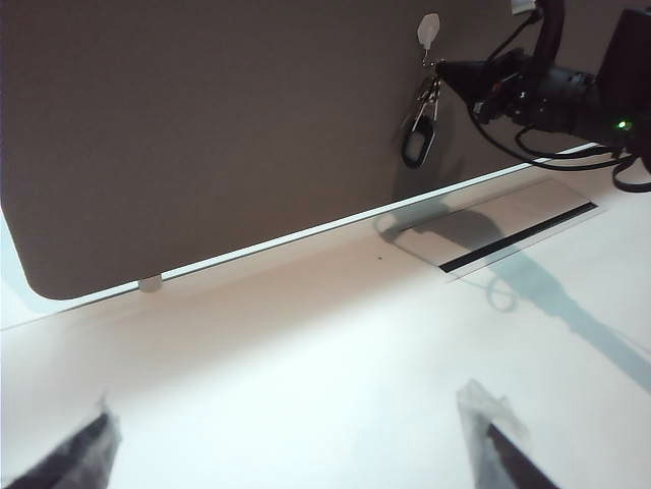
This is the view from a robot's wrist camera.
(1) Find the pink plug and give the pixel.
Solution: not found
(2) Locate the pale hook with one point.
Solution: (430, 31)
